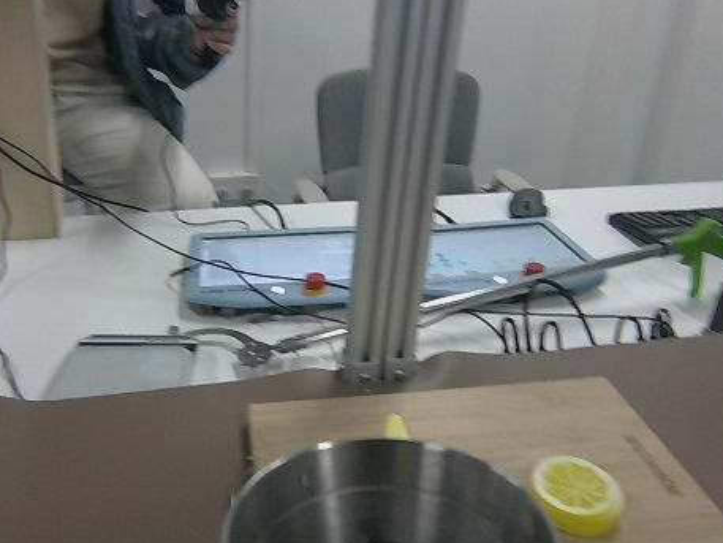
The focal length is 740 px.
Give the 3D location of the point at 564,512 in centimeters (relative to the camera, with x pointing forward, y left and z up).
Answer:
(51.3, -13.9, -16.5)

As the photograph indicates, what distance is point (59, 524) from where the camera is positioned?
0.478 m

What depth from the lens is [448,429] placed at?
0.572 meters

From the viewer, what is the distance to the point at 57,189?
95.7 centimetres

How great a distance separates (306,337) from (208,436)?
249mm

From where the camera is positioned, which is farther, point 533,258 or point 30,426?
point 533,258

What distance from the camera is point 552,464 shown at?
54.8cm

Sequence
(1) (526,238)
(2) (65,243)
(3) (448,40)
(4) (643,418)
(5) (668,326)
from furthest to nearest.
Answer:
(1) (526,238) → (2) (65,243) → (5) (668,326) → (4) (643,418) → (3) (448,40)

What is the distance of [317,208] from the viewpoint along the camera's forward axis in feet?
3.609

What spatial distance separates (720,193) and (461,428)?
2.981 ft

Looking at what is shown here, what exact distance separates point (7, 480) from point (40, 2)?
2.146 ft

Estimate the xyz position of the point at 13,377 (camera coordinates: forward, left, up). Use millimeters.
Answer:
(699, 340, -104)

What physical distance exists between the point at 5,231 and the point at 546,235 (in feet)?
2.455

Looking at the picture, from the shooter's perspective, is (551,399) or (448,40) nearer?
(448,40)

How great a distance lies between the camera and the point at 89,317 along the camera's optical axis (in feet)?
2.722

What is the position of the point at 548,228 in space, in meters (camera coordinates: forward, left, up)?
(1.092, -0.271, 0.062)

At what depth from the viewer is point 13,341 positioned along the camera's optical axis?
772 mm

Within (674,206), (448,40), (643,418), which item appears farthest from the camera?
(674,206)

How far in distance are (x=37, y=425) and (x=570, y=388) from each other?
0.445m

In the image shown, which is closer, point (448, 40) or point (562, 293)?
point (448, 40)

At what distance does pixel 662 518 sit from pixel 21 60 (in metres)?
0.854

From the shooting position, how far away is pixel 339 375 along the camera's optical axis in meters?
0.631

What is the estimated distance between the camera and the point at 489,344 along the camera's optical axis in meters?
0.832
